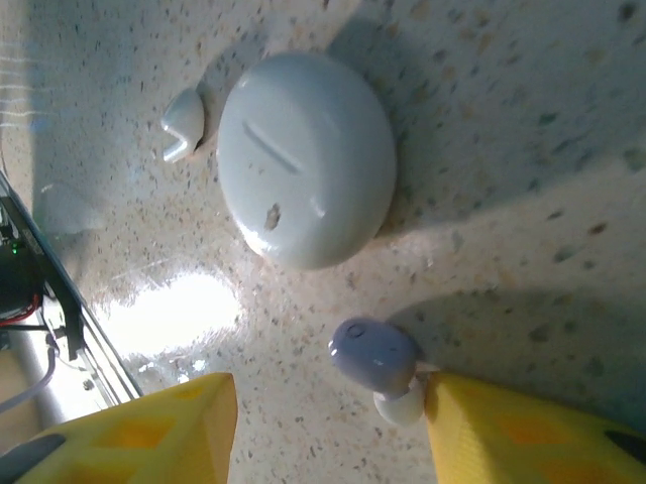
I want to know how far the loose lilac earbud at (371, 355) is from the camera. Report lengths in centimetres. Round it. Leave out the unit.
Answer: 9
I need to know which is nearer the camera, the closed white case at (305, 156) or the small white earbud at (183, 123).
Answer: closed white case
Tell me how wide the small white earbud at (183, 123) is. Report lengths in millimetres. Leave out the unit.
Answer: 14
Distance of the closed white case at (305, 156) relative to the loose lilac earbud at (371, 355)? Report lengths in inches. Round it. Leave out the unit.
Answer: 2
